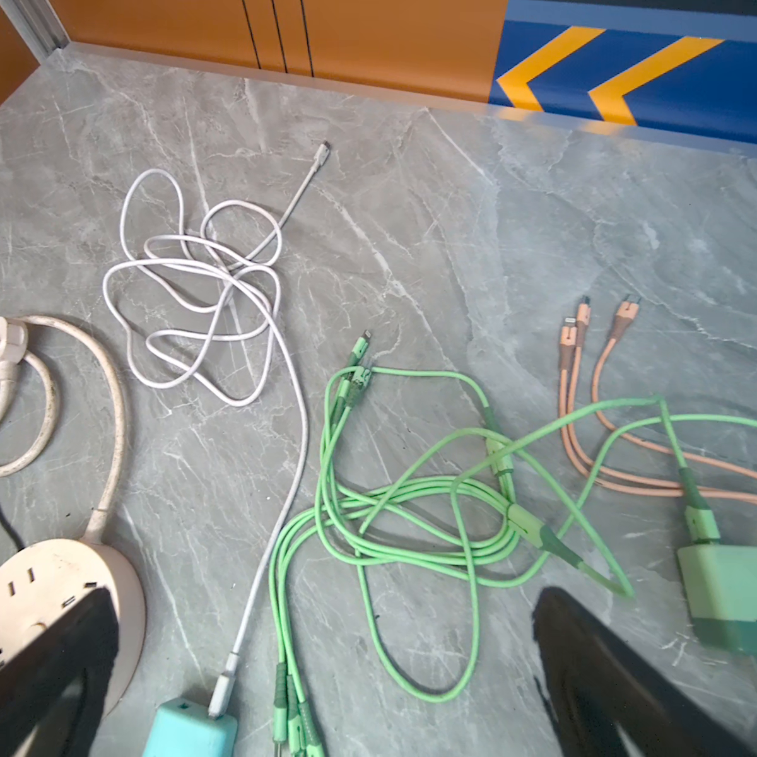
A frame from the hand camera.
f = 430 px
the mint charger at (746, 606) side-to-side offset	right: 20.7 cm
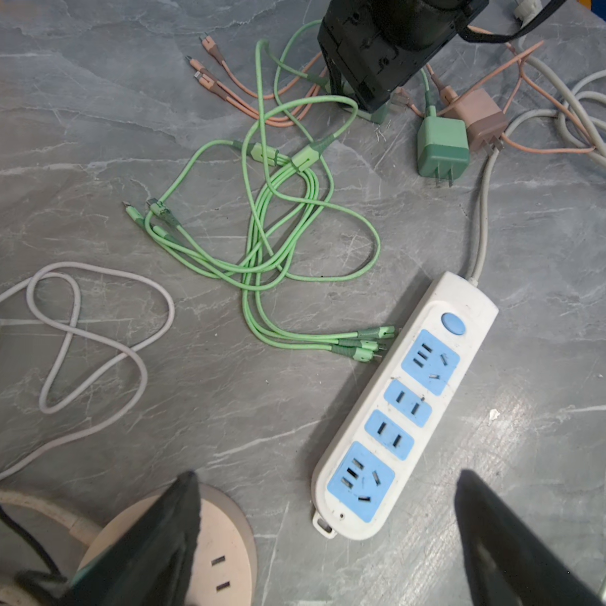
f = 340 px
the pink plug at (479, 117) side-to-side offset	right: 14.6 cm
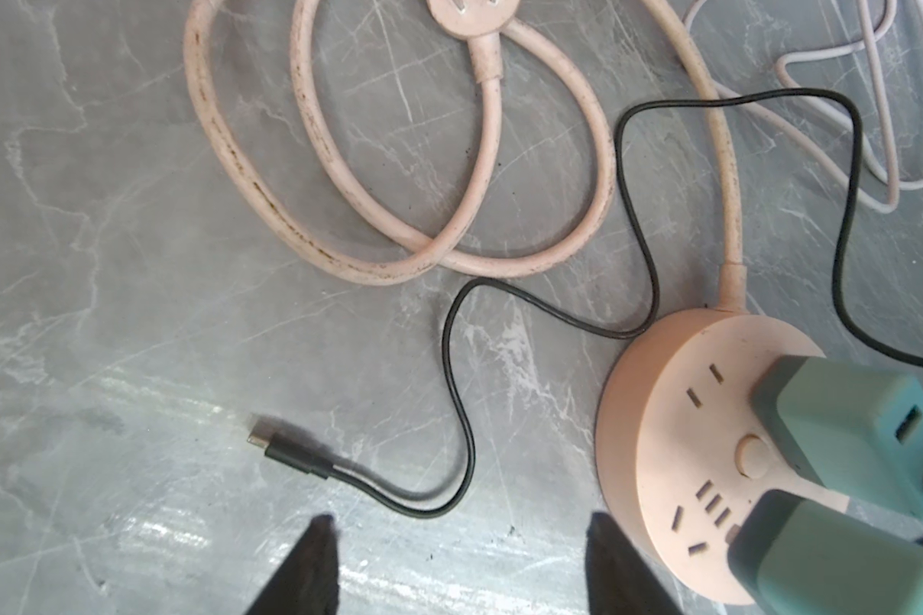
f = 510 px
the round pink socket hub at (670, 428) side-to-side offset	right: 7.6 cm
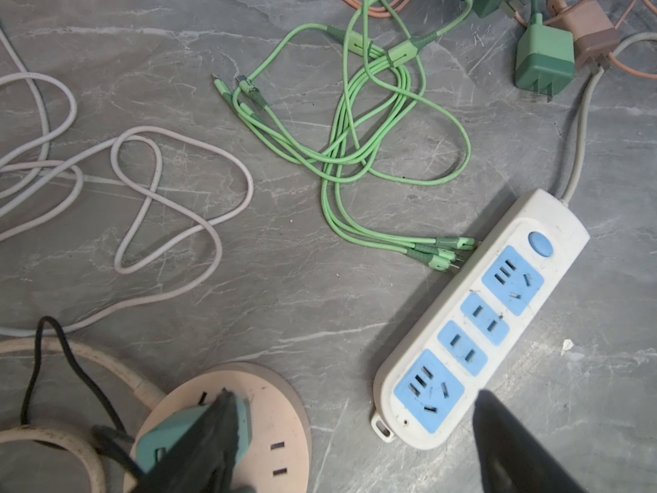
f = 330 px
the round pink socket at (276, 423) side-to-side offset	left: 4.6 cm
